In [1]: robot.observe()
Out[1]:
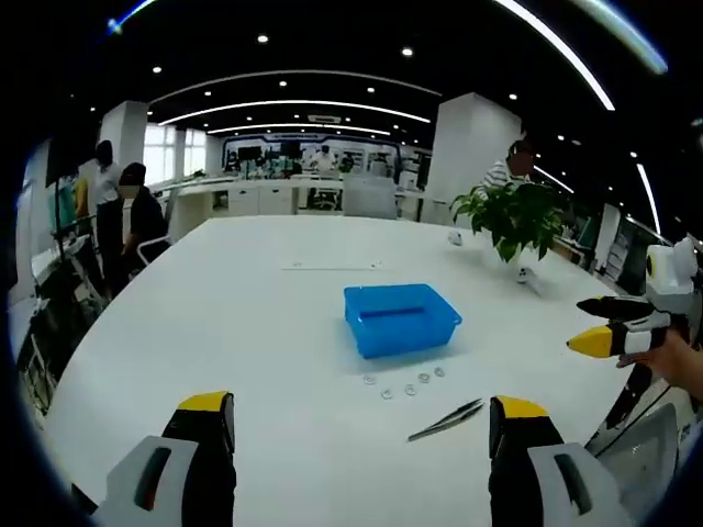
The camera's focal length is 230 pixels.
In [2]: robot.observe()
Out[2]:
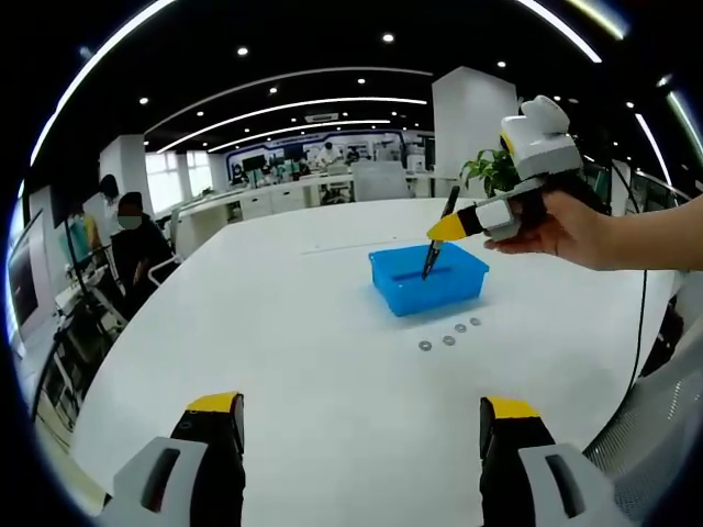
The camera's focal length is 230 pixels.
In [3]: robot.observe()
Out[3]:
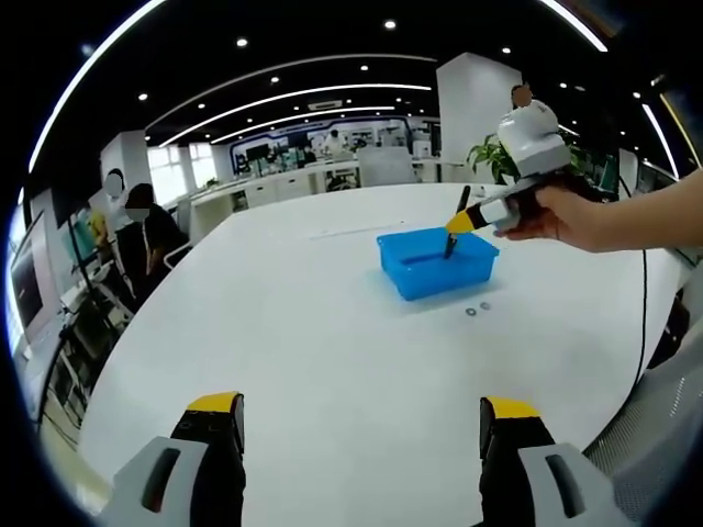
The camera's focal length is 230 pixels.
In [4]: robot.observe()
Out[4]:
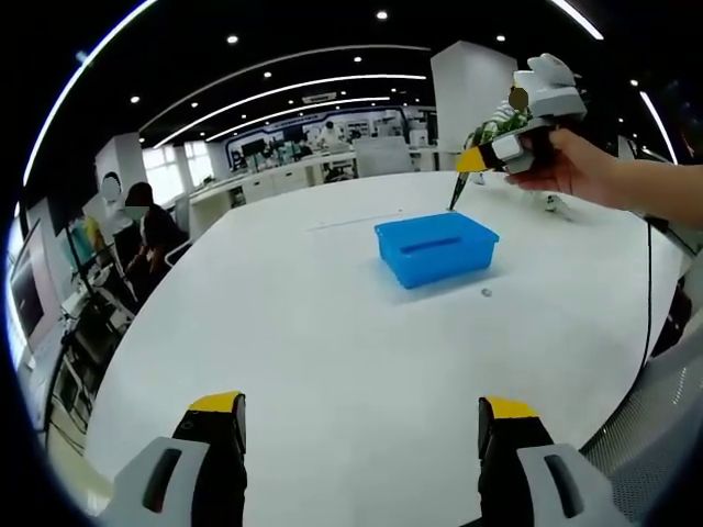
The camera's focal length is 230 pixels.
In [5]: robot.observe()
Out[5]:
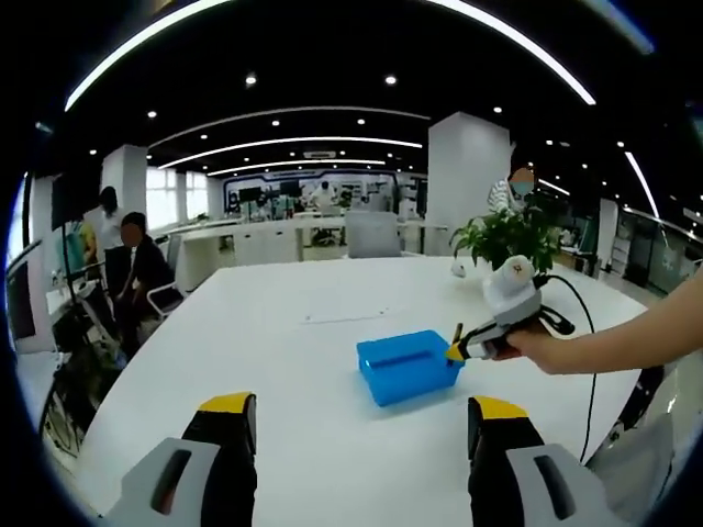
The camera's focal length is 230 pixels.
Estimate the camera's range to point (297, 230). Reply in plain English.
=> From where the picture was taken, point (297, 230) is about 2607 millimeters away.
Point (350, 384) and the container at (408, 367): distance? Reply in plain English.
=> Taking depth into account, point (350, 384) and the container at (408, 367) are 116 millimeters apart.
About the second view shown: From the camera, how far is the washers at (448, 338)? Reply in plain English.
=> The distance from the camera to the washers at (448, 338) is 273 millimeters.
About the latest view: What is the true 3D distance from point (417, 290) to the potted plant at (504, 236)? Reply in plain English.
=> The Euclidean distance from point (417, 290) to the potted plant at (504, 236) measures 347 millimeters.
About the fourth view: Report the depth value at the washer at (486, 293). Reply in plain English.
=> The distance between the camera and the washer at (486, 293) comes out to 280 millimeters.
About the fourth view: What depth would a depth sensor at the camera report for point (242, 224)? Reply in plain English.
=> As far as I can tell, point (242, 224) is 684 millimeters from the camera.
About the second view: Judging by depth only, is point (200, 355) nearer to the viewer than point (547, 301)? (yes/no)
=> Yes
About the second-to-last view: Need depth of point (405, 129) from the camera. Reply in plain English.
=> Point (405, 129) lies at roughly 4401 millimeters from the camera.
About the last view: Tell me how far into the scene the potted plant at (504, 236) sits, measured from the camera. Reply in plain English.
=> The potted plant at (504, 236) sits 614 millimeters from the camera.
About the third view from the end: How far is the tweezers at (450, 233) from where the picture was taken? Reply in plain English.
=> The tweezers at (450, 233) appear at a camera distance of 283 millimeters.
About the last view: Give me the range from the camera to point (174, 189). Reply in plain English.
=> From where the picture was taken, point (174, 189) is about 3687 millimeters away.
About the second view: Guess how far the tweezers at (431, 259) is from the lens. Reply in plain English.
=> The camera sees the tweezers at (431, 259) at a depth of 254 millimeters.
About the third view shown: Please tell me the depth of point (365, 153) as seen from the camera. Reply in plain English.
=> Point (365, 153) appears at a camera distance of 1533 millimeters.
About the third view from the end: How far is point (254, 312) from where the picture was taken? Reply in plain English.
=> Point (254, 312) is at a depth of 321 millimeters.
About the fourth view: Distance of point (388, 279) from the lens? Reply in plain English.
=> The camera sees point (388, 279) at a depth of 333 millimeters.
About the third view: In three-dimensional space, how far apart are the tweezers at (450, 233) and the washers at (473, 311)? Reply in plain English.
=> The tweezers at (450, 233) and the washers at (473, 311) sit about 107 millimeters from each other.
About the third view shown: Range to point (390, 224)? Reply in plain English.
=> From the lens, point (390, 224) is about 567 millimeters away.
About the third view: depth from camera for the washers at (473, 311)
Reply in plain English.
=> The estimated depth of the washers at (473, 311) from the camera is 281 millimeters.
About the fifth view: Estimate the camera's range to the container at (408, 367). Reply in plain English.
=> Looking through the camera, the container at (408, 367) is about 421 millimeters away.
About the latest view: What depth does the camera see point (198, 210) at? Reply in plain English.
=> The distance between the lens and point (198, 210) is 4475 millimeters.
